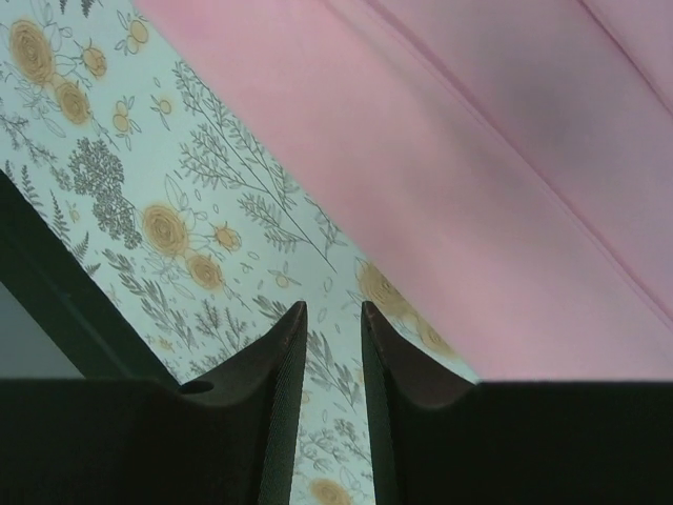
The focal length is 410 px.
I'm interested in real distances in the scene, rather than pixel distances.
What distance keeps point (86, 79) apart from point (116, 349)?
0.780 ft

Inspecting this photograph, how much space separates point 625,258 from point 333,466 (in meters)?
0.26

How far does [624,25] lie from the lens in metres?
0.16

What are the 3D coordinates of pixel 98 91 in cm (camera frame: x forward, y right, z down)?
(27.0, -15.8, -11.0)

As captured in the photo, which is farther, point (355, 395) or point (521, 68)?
point (355, 395)

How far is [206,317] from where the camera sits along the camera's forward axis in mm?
320

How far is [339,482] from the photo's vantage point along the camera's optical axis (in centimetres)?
34.2

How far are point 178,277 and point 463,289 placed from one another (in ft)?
0.68

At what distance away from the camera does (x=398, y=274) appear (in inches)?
9.55

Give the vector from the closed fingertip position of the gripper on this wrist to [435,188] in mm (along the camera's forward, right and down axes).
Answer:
(65, 53, -55)

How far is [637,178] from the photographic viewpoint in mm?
180

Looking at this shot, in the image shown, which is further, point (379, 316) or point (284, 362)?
point (379, 316)

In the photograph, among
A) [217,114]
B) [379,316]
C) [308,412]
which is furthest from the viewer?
[308,412]

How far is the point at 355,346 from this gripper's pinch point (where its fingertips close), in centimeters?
13.5

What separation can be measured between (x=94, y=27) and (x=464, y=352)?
0.988ft

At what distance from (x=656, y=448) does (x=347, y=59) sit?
208 millimetres

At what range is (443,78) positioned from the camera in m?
0.19

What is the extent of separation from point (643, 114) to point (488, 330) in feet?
0.42

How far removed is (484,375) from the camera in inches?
9.79

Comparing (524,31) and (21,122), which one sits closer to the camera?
(524,31)

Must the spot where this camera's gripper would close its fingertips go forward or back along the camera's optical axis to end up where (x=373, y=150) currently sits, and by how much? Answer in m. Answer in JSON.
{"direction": "forward", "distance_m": 0.069}

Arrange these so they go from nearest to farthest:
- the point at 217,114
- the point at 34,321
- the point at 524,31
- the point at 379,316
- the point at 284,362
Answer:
the point at 284,362 → the point at 379,316 → the point at 524,31 → the point at 217,114 → the point at 34,321

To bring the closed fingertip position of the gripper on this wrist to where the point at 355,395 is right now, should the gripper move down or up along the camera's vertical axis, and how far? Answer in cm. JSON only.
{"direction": "down", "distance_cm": 7.9}

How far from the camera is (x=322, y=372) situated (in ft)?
0.98

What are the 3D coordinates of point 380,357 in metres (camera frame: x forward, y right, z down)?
(0.094, 0.010, 0.023)

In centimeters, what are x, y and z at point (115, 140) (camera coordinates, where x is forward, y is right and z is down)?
(28.2, -15.2, -8.0)

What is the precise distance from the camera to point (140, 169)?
0.931 feet
